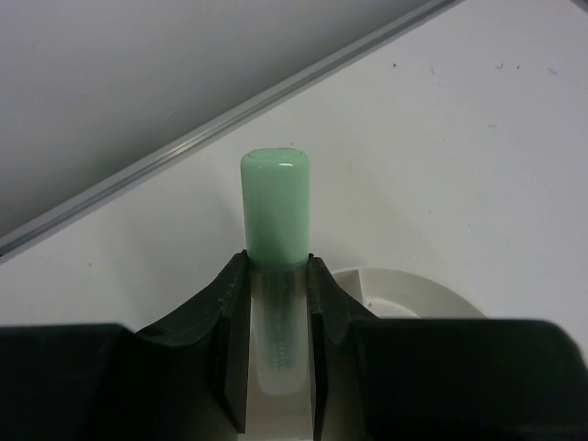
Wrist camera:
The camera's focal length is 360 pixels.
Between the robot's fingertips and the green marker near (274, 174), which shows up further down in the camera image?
the robot's fingertips
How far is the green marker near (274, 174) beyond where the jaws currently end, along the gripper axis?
6 mm
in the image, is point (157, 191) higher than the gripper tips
yes
